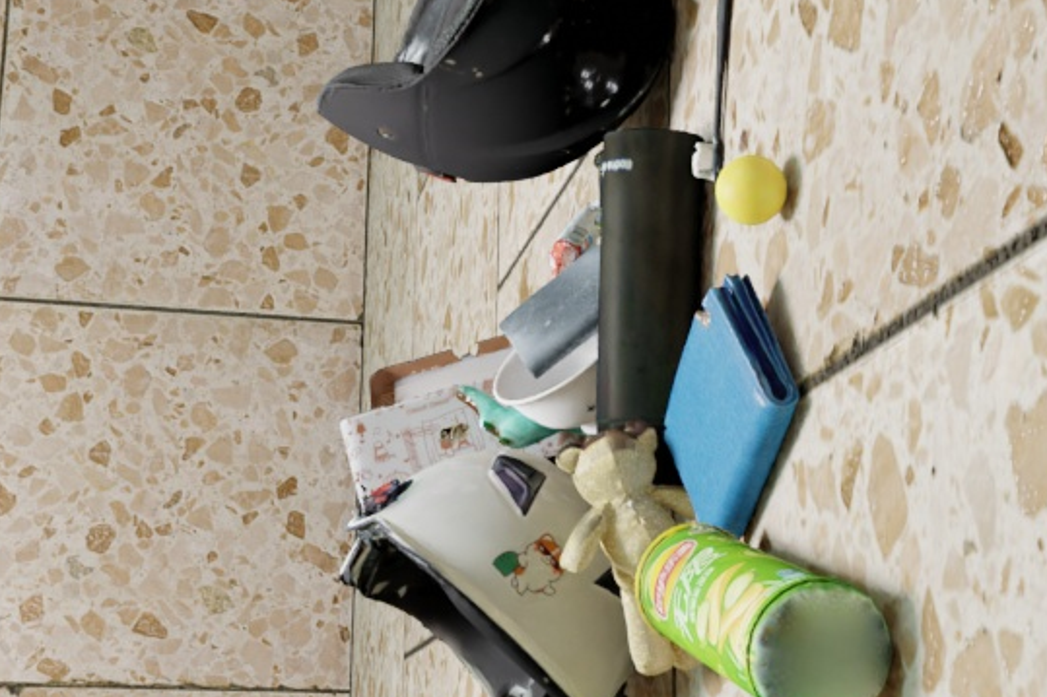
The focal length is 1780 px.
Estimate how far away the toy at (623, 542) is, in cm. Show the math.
Edges: (641, 428), (644, 676)
Physical size across the line of sight: about 15.3 cm
Size in the image = sqrt((644 - 641)^2 + (676 - 428)^2) = 248 px
Distance = focal length * physical size / size in the image = 1780 * 15.3 / 248 = 109.8 cm
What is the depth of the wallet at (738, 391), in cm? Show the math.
Edges: (762, 303), (694, 514)
Physical size across the line of sight: about 12.9 cm
Size in the image = sqrt((762 - 694)^2 + (514 - 303)^2) = 222 px
Distance = focal length * physical size / size in the image = 1780 * 12.9 / 222 = 103.4 cm
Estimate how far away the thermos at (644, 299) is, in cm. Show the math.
Edges: (653, 127), (648, 426)
Physical size across the line of sight: about 19.5 cm
Size in the image = sqrt((653 - 648)^2 + (426 - 127)^2) = 299 px
Distance = focal length * physical size / size in the image = 1780 * 19.5 / 299 = 116.1 cm
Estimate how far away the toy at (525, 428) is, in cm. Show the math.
Edges: (457, 389), (581, 438)
Physical size across the line of sight: about 9.7 cm
Size in the image = sqrt((581 - 457)^2 + (438 - 389)^2) = 133 px
Distance = focal length * physical size / size in the image = 1780 * 9.7 / 133 = 129.8 cm
